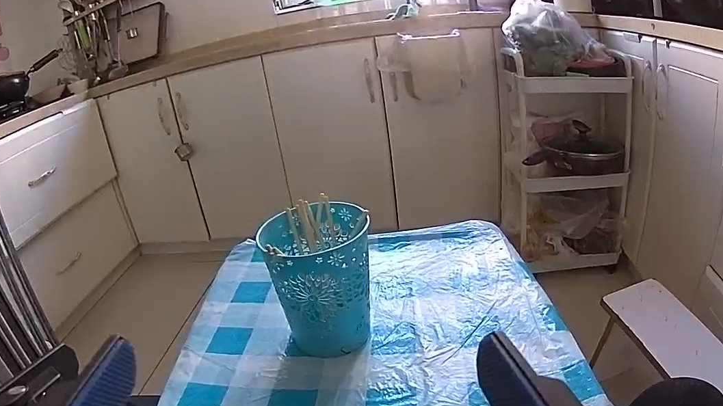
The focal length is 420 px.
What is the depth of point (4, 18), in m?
1.472
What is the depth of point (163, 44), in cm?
180.8
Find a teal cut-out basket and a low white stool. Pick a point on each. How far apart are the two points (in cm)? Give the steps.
Teal cut-out basket: at (320, 287), depth ~ 44.5 cm
Low white stool: at (650, 302), depth ~ 61.8 cm
Gap across the image ~ 67.5 cm
Depth gap = 61.8 - 44.5 = 17.3 cm
Distance = sqrt(gap across the image**2 + depth gap**2) = sqrt(67.5**2 + 17.3**2) = 69.7 cm
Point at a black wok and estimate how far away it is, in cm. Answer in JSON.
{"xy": [1, 89], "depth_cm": 124.3}
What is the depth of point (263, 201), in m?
1.541
